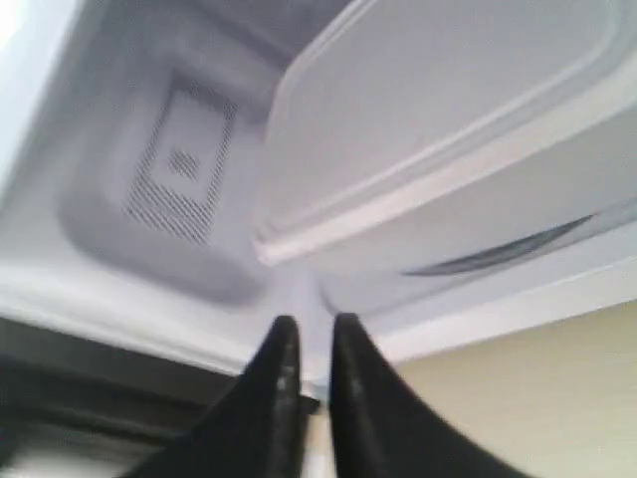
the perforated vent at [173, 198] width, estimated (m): 0.05
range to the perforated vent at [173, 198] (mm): 321
